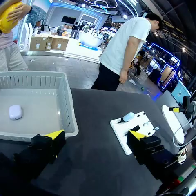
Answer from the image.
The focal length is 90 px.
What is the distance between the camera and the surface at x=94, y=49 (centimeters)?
370.8 centimeters, roughly.
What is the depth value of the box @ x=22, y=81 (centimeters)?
22.9 centimeters or so.
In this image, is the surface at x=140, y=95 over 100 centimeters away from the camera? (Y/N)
N
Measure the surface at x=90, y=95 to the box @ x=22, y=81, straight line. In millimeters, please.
Just about 301 millimeters.
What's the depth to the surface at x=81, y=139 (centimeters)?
Maybe 22.7 centimeters.
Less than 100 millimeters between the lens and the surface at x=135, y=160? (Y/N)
N
